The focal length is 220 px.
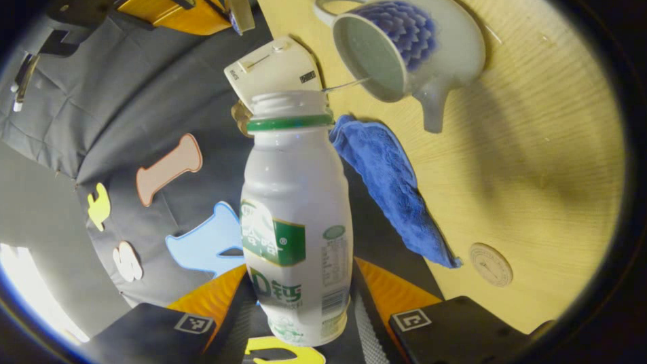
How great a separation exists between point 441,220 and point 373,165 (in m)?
0.16

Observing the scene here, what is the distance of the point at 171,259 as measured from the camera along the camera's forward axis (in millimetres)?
559

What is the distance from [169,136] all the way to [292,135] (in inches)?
27.77

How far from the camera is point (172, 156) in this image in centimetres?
56.8

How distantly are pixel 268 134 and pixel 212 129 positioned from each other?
0.59m

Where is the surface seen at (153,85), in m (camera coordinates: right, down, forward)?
(-0.489, -0.317, 0.427)

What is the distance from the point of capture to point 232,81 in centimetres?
33.0

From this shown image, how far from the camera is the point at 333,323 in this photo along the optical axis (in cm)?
11.3

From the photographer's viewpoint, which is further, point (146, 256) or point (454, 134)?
point (146, 256)

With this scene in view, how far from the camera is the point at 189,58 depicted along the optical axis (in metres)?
0.40

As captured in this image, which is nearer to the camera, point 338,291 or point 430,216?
point 338,291

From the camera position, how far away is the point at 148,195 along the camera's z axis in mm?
568

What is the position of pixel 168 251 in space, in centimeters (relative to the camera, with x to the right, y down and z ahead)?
(-51.0, 28.0, 56.0)

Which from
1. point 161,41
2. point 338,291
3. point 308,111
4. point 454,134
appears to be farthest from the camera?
point 161,41

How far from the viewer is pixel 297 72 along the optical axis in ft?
1.15

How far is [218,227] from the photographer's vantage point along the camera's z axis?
1.818ft

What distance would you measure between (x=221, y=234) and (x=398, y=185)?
0.49 m
